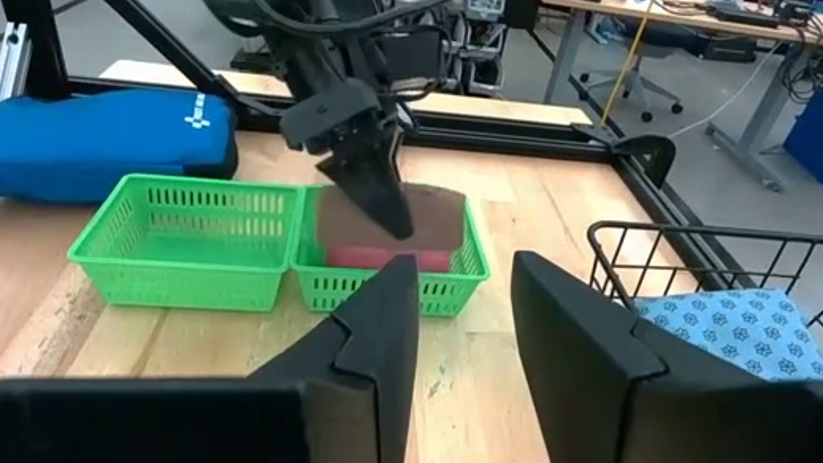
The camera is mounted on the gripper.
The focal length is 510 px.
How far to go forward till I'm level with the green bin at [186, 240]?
316 mm.
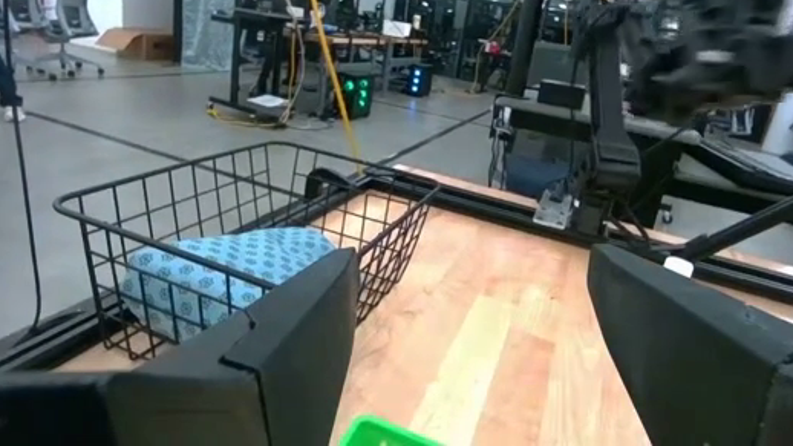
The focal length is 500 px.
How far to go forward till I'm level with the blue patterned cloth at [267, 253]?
284 mm.
